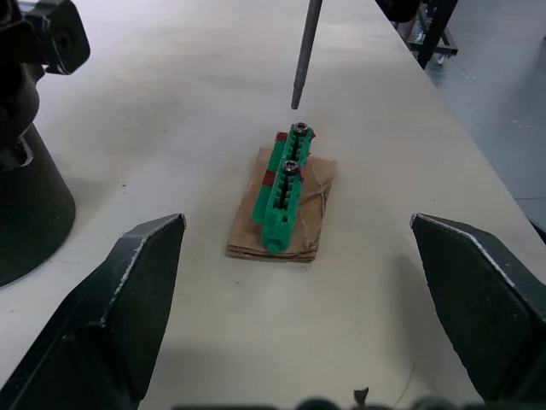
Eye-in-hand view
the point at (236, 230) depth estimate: 10 centimeters
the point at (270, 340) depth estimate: 8 centimeters
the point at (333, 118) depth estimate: 15 centimeters
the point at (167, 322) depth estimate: 9 centimeters
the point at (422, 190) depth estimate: 12 centimeters
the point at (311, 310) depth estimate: 9 centimeters
